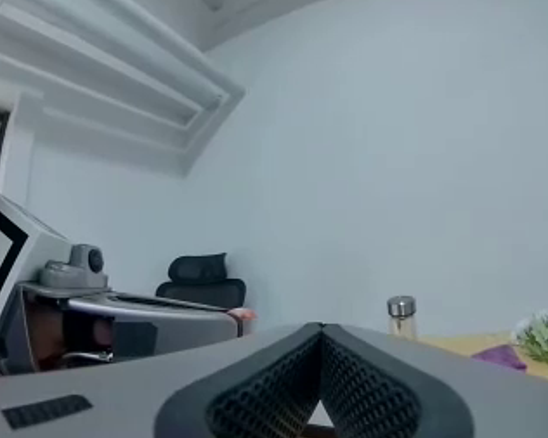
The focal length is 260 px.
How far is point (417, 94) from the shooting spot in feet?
3.261

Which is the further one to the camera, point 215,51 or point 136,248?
point 215,51

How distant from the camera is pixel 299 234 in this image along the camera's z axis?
50.27 inches

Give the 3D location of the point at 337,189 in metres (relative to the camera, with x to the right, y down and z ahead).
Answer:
(0.291, -0.137, 1.182)

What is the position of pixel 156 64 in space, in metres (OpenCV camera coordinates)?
(-0.650, -0.797, 1.246)

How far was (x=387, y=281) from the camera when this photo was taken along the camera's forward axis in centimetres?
104.6

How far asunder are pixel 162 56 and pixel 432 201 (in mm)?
1532

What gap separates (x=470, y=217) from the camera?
0.871m

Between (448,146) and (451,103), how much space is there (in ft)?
0.687

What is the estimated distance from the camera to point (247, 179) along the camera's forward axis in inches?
57.39

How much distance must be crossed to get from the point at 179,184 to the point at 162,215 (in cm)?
24.5

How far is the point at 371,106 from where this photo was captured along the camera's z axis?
43.54 inches

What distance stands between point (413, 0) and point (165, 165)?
5.741 ft

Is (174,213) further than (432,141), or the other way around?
(174,213)

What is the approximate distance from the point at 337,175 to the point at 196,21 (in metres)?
1.778

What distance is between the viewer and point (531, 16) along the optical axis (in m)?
0.667

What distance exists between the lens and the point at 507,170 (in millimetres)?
791

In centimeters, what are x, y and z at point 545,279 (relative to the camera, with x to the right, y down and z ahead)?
(106.3, 27.0, 69.2)

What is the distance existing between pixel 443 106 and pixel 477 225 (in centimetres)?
55.3

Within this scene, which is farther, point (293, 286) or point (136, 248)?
point (136, 248)

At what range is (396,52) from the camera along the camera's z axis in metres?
1.044
